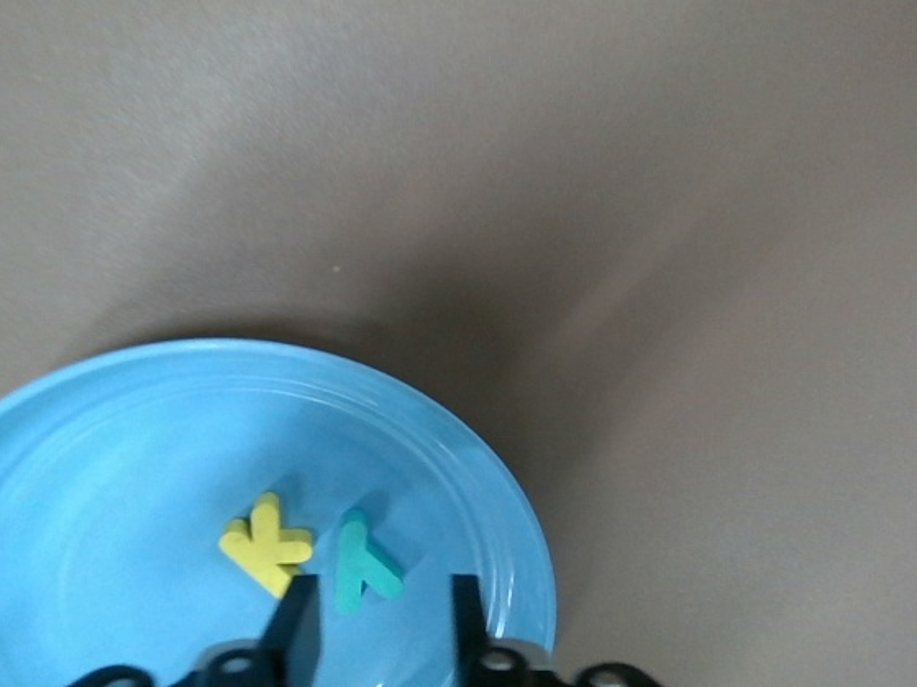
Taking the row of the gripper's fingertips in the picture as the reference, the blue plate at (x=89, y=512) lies above it.
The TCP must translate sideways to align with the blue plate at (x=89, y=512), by 9.1 cm left.
